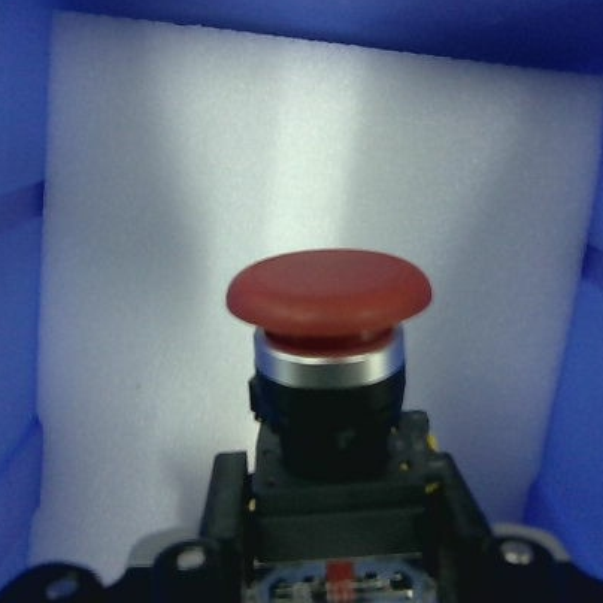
<question>What is the length of the red button at its widest or tallest, whichever is longer?</question>
<answer>Around 0.041 m.</answer>
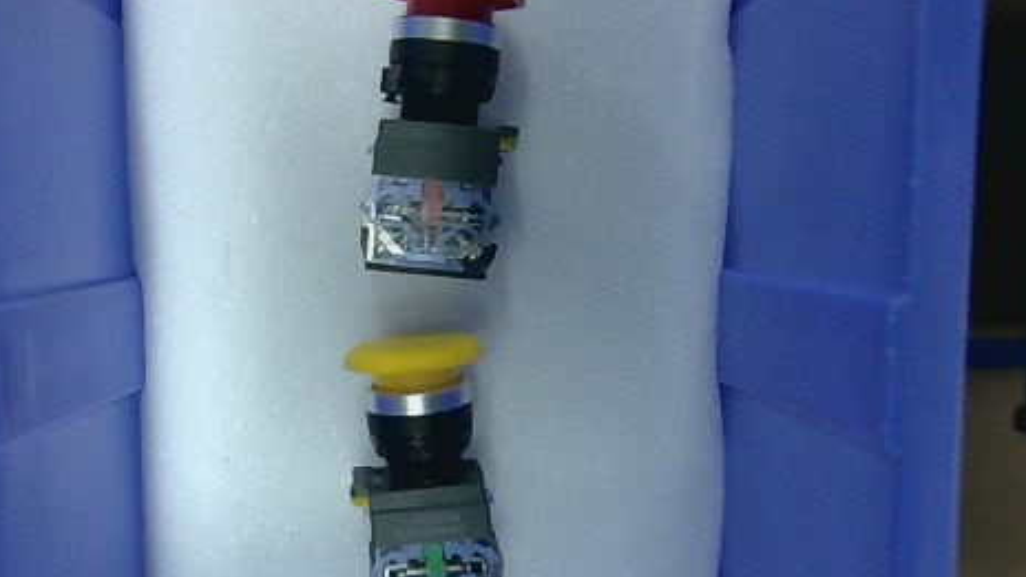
<question>What is the length of the yellow button at its widest or tallest, whichever is longer?</question>
<answer>Around 0.033 m.</answer>
